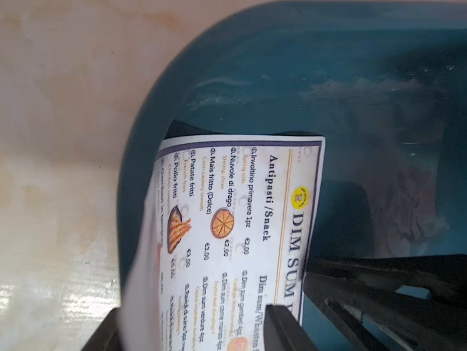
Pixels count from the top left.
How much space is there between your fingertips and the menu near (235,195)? approx 74 millimeters
